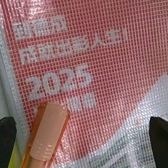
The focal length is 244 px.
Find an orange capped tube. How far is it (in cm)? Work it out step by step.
Location: (41, 151)
Edges: (27, 146), (54, 156)
Span in pixels = √((54 - 27)² + (156 - 146)²) = 29 px
Actual span ≈ 2.4 cm
Depth = focal length × actual span / span in pixels = 244 × 2.4 / 29 = 20.2 cm
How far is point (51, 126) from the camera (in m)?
0.20
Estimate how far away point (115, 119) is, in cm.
23.6
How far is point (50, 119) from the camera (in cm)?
20.3
